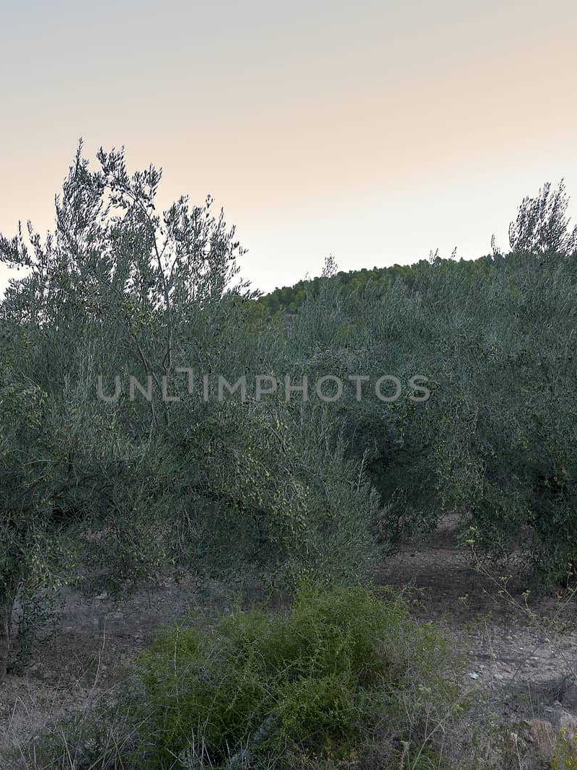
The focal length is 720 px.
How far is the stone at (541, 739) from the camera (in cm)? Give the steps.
Endpoints: (541, 719), (541, 754)
Actual size ≈ 27.9 cm
Apparent size = 754 − 719 = 35 px
Depth = focal length × actual size ÷ apparent size = 720 × 27.9 ÷ 35 = 573.9 cm
